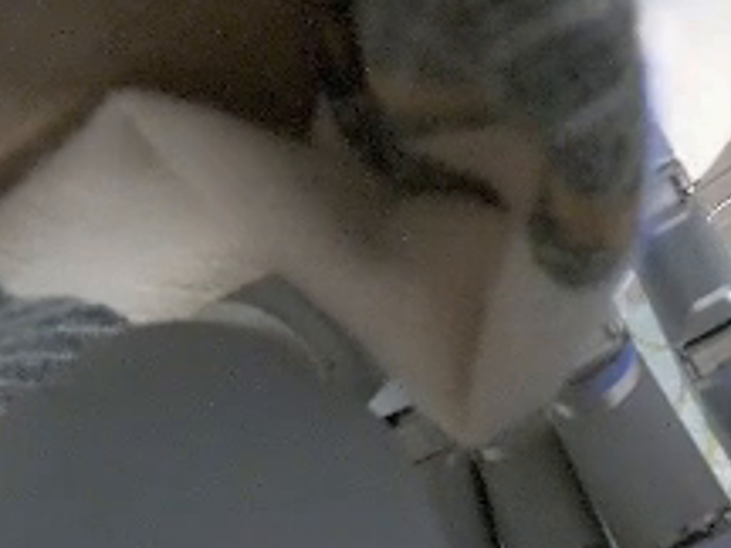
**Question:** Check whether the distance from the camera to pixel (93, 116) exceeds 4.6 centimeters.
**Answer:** yes

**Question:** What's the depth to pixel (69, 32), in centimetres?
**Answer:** about 10.3 centimeters

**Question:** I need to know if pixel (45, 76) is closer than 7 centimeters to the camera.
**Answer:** no

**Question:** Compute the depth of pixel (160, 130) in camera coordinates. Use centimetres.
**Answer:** about 10.7 centimeters

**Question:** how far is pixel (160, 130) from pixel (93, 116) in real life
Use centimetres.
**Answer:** about 1.2 centimeters

